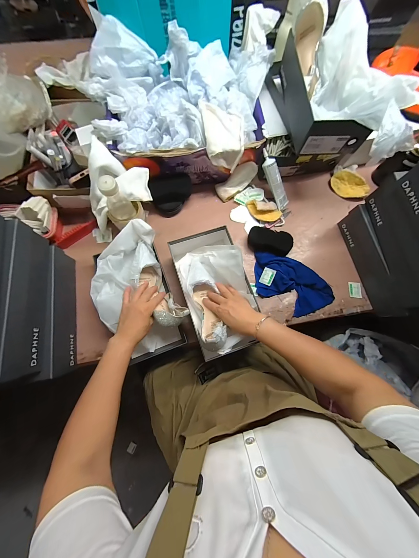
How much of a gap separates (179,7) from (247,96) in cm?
23.1

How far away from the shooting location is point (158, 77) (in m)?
0.57

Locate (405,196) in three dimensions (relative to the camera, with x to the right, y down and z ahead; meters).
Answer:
(0.406, -0.171, 0.431)

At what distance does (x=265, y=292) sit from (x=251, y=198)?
0.30 m

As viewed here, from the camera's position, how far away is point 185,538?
189 millimetres

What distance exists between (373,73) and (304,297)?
50.8 centimetres

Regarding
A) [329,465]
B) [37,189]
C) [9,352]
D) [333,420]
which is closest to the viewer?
[329,465]

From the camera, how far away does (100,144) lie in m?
0.48

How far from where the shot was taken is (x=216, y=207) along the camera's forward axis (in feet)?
2.10

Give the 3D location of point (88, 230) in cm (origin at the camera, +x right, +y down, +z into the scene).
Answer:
(-35.5, -14.3, 61.2)

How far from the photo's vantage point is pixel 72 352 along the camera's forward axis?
509 millimetres

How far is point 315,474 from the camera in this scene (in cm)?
20.5

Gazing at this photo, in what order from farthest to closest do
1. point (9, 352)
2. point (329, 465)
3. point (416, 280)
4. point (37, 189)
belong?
point (37, 189) → point (416, 280) → point (9, 352) → point (329, 465)

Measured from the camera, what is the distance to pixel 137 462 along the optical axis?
3.379 ft

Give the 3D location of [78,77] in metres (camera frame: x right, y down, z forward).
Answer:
(-0.393, -0.607, 0.626)

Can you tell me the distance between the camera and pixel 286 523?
0.18 m

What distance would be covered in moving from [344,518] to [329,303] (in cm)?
47.8

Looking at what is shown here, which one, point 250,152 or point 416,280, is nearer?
point 416,280

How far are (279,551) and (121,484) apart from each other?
1.20 meters

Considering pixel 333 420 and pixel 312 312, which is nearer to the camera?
pixel 333 420

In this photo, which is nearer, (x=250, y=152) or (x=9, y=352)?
(x=9, y=352)

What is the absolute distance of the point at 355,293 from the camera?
58.5 cm

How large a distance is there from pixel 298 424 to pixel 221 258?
1.208 feet
